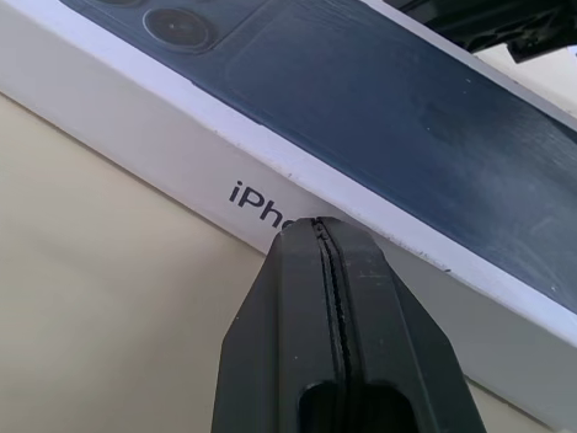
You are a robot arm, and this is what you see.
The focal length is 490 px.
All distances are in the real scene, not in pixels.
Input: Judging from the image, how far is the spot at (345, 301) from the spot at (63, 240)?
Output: 0.069 metres
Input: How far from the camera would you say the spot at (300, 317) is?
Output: 0.065 metres
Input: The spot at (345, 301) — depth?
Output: 0.068 metres
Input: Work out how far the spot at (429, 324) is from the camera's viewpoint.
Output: 0.069 metres
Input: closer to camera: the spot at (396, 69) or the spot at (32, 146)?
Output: The spot at (32, 146)
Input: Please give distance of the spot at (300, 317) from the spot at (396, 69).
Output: 0.096 metres
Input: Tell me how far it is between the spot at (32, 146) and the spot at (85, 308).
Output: 0.046 metres
